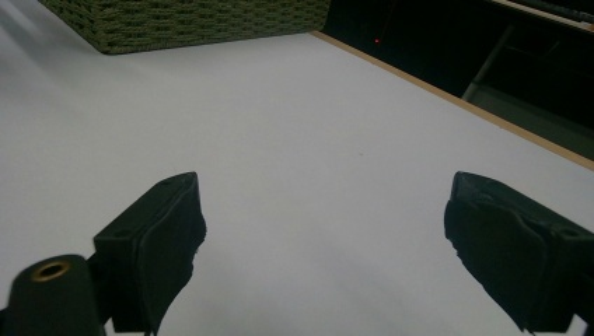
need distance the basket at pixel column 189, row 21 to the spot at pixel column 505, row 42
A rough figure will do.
146 cm
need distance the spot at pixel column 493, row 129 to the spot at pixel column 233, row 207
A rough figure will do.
36 cm
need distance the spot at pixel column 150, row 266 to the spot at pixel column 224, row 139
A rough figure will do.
19 cm
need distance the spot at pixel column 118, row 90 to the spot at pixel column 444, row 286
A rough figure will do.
30 cm
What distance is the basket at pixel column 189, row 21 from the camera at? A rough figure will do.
36 cm
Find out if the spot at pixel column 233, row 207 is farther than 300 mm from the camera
no
